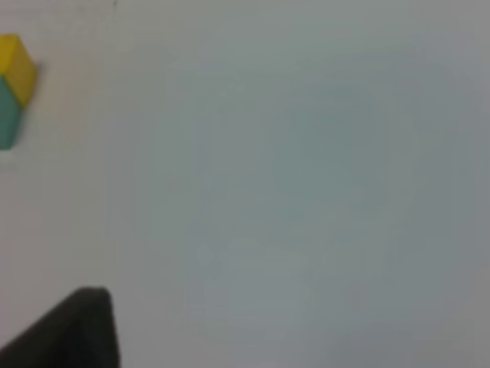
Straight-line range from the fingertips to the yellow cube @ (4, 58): 0.39 meters.
